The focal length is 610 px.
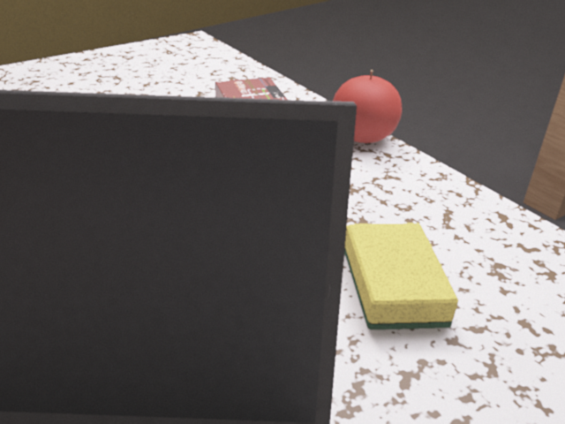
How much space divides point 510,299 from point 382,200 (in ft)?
0.525

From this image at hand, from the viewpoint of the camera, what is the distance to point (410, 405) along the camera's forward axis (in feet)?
1.303

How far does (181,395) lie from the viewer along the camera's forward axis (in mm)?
348

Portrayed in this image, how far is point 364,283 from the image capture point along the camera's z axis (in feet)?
1.505

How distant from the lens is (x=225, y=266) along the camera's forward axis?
0.324 meters

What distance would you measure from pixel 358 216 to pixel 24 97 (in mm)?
350

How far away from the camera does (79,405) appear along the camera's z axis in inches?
13.73

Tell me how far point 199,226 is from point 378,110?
0.387 metres

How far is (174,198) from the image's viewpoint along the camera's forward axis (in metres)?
0.312

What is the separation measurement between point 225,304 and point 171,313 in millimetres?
30

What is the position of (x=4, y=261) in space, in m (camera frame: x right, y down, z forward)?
(-0.149, 0.026, 0.320)

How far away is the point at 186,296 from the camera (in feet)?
1.080

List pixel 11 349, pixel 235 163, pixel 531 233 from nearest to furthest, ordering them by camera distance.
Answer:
pixel 235 163
pixel 11 349
pixel 531 233

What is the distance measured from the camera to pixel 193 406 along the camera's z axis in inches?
13.81

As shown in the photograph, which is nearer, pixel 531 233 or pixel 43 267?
pixel 43 267

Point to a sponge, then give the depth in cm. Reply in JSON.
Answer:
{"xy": [398, 277], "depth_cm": 45.9}

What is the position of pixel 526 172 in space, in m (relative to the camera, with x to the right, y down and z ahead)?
(0.921, -0.148, 2.333)
